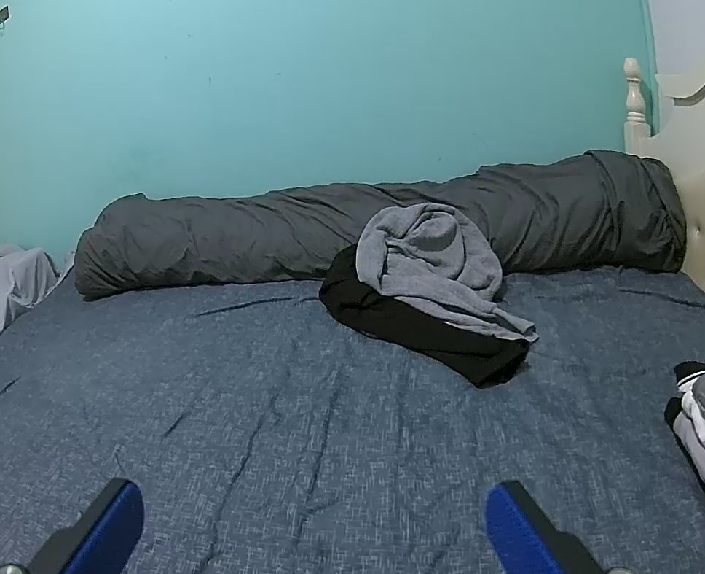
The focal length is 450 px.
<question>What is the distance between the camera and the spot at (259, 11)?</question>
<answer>1.069m.</answer>
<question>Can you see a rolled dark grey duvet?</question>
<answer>Yes.</answer>
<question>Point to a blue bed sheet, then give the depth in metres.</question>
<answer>(315, 481), 0.550m</answer>
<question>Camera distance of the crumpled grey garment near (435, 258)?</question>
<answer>0.975m.</answer>
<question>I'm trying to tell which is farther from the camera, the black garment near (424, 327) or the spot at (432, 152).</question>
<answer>The spot at (432, 152).</answer>
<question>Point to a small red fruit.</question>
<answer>Not in view.</answer>
